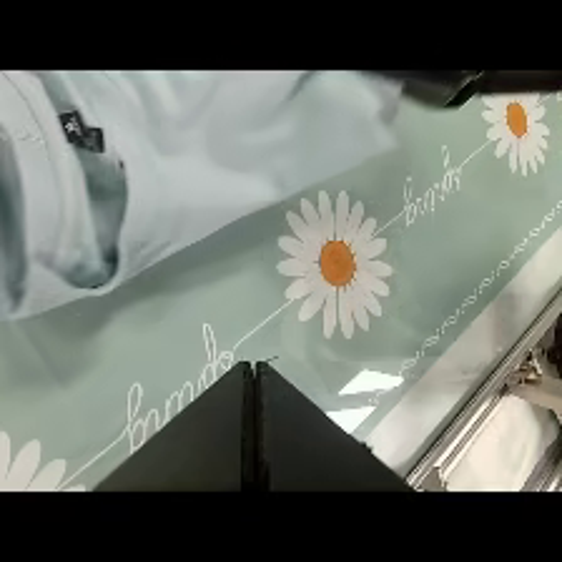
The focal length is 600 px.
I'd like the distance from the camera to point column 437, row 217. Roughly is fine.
Approx. 56 cm
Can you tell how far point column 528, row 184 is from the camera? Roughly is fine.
Approx. 65 cm
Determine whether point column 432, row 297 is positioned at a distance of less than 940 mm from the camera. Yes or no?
Yes
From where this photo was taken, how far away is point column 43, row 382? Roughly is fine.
Approx. 35 cm
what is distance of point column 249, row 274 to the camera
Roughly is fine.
Approx. 44 cm
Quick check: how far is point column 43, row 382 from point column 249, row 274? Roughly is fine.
Approx. 16 cm
